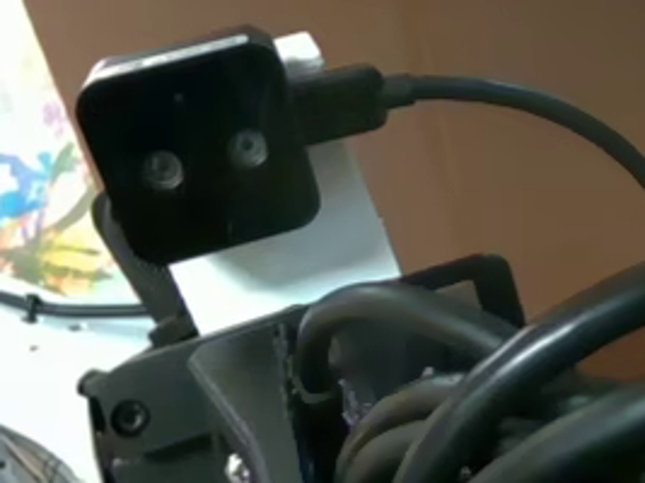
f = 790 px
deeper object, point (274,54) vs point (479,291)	point (479,291)
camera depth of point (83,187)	2.689 m
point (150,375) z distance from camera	0.180 m
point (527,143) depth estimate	0.942 m
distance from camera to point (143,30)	0.881 m
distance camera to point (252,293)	0.195 m
